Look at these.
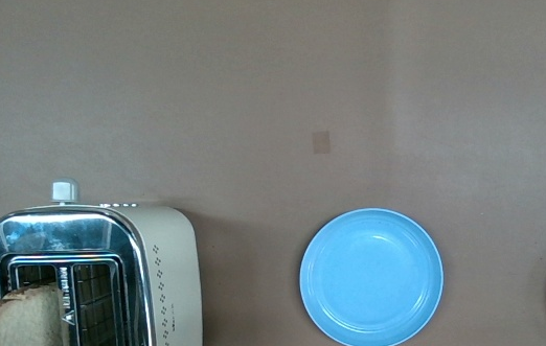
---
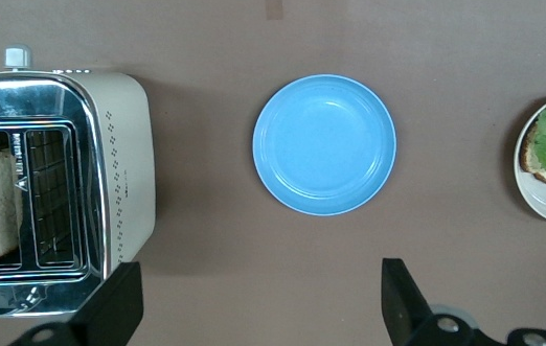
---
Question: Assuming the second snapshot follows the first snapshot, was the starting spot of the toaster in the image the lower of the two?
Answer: Yes

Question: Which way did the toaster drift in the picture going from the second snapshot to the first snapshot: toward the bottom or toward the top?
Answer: Toward the bottom

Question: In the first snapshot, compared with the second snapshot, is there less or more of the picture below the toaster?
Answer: Less

